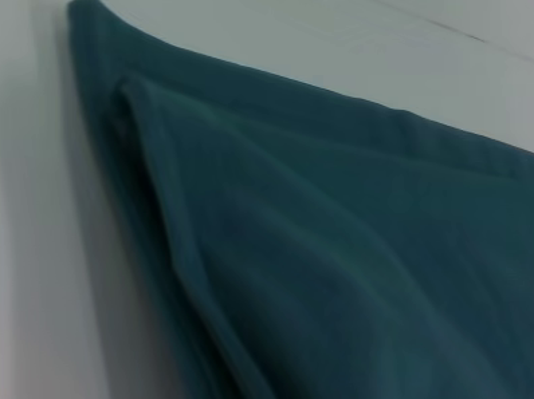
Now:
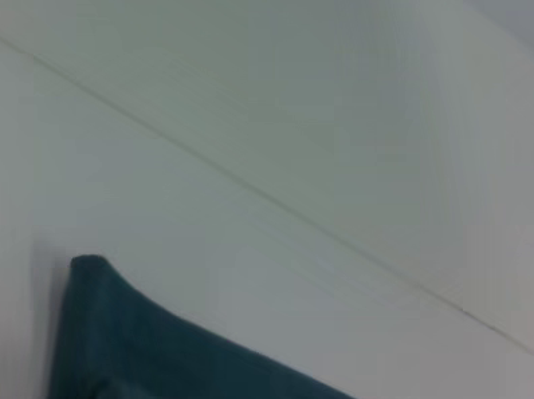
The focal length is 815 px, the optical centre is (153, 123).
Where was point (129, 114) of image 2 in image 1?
out of view
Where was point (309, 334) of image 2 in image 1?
[294, 50]
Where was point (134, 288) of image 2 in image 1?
[128, 23]
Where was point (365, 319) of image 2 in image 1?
[345, 35]
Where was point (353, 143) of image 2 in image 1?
out of view
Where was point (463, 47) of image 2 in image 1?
out of view
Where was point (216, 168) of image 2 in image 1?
out of view
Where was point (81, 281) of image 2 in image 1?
[79, 23]
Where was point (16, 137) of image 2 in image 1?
out of view
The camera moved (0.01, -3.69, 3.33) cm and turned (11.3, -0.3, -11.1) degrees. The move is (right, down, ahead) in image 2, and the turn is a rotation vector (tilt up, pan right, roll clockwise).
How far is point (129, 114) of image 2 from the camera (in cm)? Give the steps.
In image 1: out of view, so can't triangulate
Estimated depth ≈ 37.9 cm
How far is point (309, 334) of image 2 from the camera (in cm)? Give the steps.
In image 1: (294, 50)
Lens distortion: small
Without the rotation = (294, 50) rotated by (-11.3, 0.3, 11.1) degrees = (295, 239)
Parallax in y = 239 - 334 = -95 px
Pixels from centre = 239 - 123 = 116 px
Depth = (focal length · move down - pixels from centre · move ahead) / parallax = (815 · (-3.69) - 116 · 3.33) / (-95) = (-3007.35 - 386.28) / (-95) = -3393.63 / (-95) = 35.7 cm
